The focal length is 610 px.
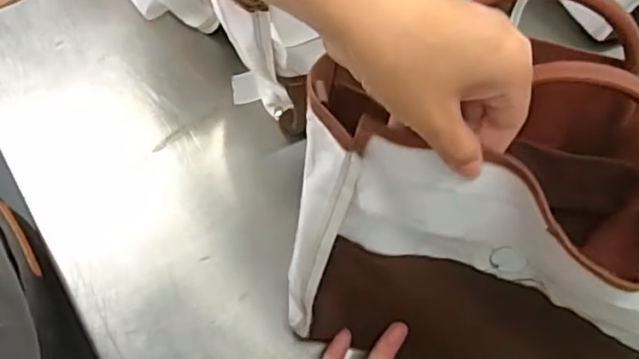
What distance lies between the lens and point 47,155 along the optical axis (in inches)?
19.77

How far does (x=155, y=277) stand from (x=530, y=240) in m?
0.272

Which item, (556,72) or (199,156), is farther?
(199,156)

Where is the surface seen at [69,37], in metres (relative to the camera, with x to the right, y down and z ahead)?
(-0.229, -0.130, 0.554)

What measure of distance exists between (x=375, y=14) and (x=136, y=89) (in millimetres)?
352

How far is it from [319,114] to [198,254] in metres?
0.184

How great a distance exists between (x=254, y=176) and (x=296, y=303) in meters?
0.130

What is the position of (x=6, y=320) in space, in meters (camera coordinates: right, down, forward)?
(-0.164, 0.074, 0.318)

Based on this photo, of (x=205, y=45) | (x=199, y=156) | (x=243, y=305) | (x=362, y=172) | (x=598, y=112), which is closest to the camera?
(x=362, y=172)

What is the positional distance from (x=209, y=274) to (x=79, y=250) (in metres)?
0.102

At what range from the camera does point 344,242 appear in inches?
14.56

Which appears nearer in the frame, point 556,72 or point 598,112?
point 556,72

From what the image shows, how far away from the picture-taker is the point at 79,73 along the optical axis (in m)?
0.538

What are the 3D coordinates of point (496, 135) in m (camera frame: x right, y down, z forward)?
(0.087, -0.022, 0.303)

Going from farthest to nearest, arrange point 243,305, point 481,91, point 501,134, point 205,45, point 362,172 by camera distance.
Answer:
1. point 205,45
2. point 243,305
3. point 362,172
4. point 501,134
5. point 481,91

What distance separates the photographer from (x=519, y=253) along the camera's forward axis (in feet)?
1.201

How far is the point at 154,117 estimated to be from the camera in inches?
20.66

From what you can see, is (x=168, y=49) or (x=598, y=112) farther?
(x=168, y=49)

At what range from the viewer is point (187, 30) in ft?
1.874

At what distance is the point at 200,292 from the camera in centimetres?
46.1

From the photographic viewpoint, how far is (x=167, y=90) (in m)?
0.537

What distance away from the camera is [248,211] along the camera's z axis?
0.497m

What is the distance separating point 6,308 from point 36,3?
350mm
